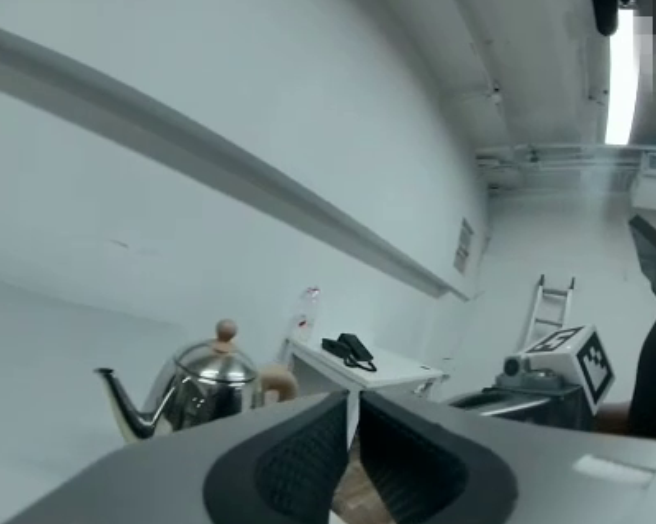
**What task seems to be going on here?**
Possibly picking up or moving a kettle

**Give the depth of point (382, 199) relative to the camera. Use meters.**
1.5

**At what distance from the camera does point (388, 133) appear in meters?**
1.5

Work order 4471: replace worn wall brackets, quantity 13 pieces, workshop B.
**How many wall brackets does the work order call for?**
13 pieces

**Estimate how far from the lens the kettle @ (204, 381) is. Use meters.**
0.2

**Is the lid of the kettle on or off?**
The lid is on the kettle.

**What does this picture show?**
A gripper's dark jaws point over a pale surface toward a shiny metal kettle, with a small white table, a ladder and a cube with black-and-white markers in a white-walled room.

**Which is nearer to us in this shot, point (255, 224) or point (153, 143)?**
point (153, 143)

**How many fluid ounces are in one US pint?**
16 US fluid ounces

